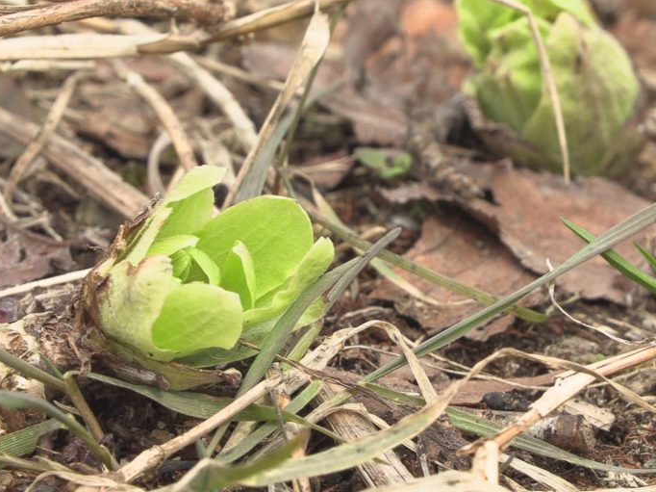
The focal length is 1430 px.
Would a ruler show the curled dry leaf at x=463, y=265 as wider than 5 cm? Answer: no
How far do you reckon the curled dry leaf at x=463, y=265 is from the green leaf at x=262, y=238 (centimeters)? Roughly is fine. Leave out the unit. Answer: 5
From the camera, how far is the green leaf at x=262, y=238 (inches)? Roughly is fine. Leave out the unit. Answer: 7
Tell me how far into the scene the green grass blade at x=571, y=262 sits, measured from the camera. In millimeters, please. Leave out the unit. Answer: 192
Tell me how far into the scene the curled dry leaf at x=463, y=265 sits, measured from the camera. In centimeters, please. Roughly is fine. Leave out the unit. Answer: 23
